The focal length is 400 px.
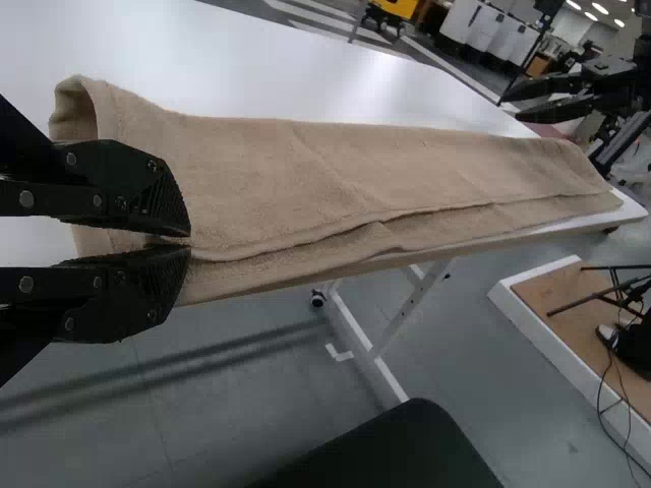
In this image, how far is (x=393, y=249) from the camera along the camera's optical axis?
30.2 cm

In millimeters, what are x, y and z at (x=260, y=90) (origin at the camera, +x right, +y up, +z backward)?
(-74, 173, -463)

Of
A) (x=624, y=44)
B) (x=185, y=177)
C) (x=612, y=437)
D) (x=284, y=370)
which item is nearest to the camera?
(x=185, y=177)

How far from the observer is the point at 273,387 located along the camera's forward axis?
1.08 m

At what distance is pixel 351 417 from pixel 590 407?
1.02m

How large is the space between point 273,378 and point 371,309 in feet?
1.64

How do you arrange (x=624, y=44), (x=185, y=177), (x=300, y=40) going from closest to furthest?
(x=185, y=177)
(x=300, y=40)
(x=624, y=44)

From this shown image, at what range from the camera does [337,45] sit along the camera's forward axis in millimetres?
785

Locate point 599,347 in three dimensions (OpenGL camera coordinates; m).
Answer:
(1.142, -0.446, -1.644)

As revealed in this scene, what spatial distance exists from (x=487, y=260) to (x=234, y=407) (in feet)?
5.04

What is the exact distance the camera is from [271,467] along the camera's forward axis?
927mm

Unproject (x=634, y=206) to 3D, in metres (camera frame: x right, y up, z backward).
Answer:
(0.547, 0.059, -0.699)

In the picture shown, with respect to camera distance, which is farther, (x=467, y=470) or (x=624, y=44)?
(x=624, y=44)

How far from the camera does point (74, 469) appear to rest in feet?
2.60

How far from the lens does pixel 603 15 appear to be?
24.074 feet

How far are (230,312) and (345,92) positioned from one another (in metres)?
0.84

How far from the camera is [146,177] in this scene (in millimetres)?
155

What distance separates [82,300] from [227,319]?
1.11 meters

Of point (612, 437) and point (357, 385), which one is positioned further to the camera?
point (612, 437)

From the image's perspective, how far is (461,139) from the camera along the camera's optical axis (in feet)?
1.80

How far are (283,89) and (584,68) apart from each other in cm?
46.2

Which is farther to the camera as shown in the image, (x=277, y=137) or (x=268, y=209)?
(x=277, y=137)

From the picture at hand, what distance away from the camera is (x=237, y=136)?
0.33 m
